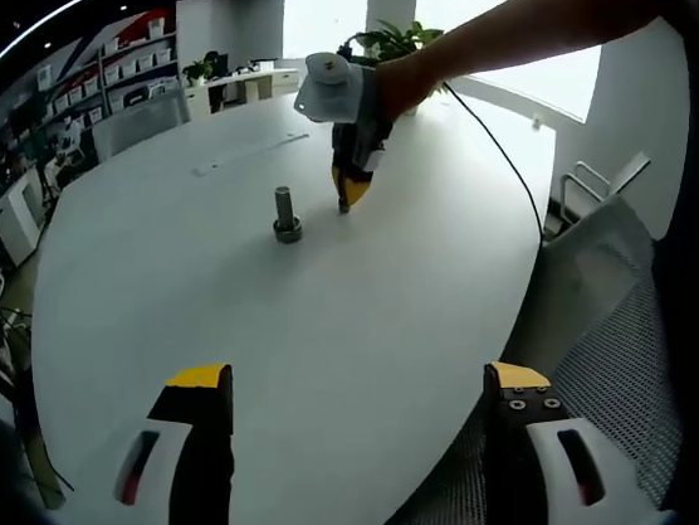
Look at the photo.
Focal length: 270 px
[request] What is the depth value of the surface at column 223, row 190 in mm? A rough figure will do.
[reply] 415
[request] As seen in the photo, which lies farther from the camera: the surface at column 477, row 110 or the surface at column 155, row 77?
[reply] surface at column 155, row 77
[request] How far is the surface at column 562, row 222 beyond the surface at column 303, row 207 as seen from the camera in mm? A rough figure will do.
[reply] 829
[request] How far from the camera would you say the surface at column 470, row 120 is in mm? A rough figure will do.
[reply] 923
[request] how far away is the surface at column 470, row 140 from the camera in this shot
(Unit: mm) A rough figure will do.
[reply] 691
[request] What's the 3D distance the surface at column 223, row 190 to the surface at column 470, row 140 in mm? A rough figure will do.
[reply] 698
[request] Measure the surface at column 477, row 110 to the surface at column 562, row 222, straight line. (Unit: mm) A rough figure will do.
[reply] 833
